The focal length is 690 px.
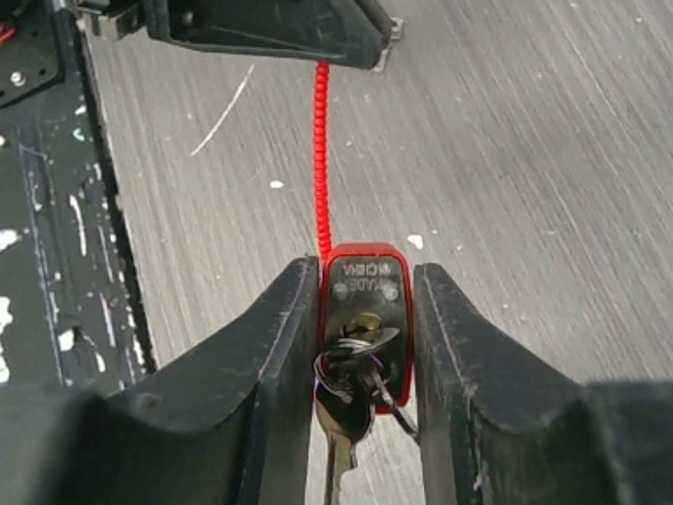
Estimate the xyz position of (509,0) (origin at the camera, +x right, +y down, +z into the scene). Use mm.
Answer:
(116, -168, 442)

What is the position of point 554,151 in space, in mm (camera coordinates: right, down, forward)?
(134, -62, 412)

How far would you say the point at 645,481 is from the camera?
0.107 ft

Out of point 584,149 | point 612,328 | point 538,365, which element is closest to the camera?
point 538,365

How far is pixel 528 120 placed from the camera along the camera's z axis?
421 millimetres

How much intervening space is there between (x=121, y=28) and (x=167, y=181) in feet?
0.861

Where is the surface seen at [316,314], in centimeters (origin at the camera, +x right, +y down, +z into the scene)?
(-0.4, 1.2, 13.2)

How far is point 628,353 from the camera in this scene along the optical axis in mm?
376

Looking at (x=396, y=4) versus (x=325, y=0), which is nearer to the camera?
(x=325, y=0)

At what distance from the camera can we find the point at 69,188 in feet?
1.729

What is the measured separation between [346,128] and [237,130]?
3.23 inches

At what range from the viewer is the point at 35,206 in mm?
532

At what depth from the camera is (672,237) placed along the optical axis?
0.380 meters

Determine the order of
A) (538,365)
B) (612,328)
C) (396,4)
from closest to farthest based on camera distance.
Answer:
1. (538,365)
2. (612,328)
3. (396,4)

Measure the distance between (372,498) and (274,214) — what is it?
18.7 centimetres

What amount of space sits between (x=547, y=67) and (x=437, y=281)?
1.117 ft

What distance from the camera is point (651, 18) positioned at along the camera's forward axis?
1.338ft

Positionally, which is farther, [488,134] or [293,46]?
[488,134]

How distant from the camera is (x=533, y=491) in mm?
52

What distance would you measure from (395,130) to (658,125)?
0.533 ft

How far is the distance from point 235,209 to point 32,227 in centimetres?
16.7

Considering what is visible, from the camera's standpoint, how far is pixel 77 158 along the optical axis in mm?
531

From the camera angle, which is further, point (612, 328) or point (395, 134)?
point (395, 134)
